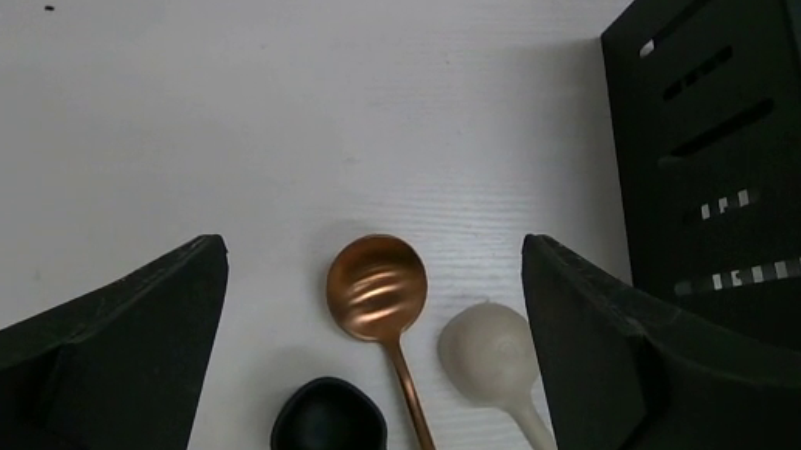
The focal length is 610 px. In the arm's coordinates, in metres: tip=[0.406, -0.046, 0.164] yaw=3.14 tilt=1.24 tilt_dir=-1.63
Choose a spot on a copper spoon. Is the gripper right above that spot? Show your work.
Copper spoon: at (377, 278)
Going straight down, the gripper lands at: (330, 319)
Error right in the picture ≈ 0.021 m
Error up in the picture ≈ 0.017 m
Picture right, in the arm's axes = (cos(yaw), sin(yaw)) = (cos(3.14), sin(3.14)) = (-1.000, 0.002)
Picture up, in the arm's axes = (-sin(yaw), cos(yaw)) = (-0.002, -1.000)
Move = error right * picture right + error up * picture up = 0.021 * (-1.000, 0.002) + 0.017 * (-0.002, -1.000) = (-0.021, -0.017) m
Target = tip + move = (0.406, -0.046) + (-0.021, -0.017) = (0.385, -0.063) m
Length of the move = sqrt((-0.021)^2 + (-0.017)^2) = 0.027 m
Lined up (within 0.02 m)? 0.027 >= 0.02, so no
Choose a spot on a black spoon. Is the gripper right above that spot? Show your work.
Black spoon: at (329, 433)
Going straight down, the gripper lands at: (330, 319)
Error right in the picture ≈ 0.001 m
Error up in the picture ≈ -0.049 m
Picture right, in the arm's axes = (cos(yaw), sin(yaw)) = (cos(3.14), sin(3.14)) = (-1.000, 0.002)
Picture up, in the arm's axes = (-sin(yaw), cos(yaw)) = (-0.002, -1.000)
Move = error right * picture right + error up * picture up = 0.001 * (-1.000, 0.002) + (-0.049) * (-0.002, -1.000) = (-0.001, 0.049) m
Target = tip + move = (0.406, -0.046) + (-0.001, 0.049) = (0.405, 0.003) m
Length of the move = sqrt((-0.001)^2 + 0.049^2) = 0.049 m
Lined up (within 0.02 m)? 0.049 >= 0.02, so no
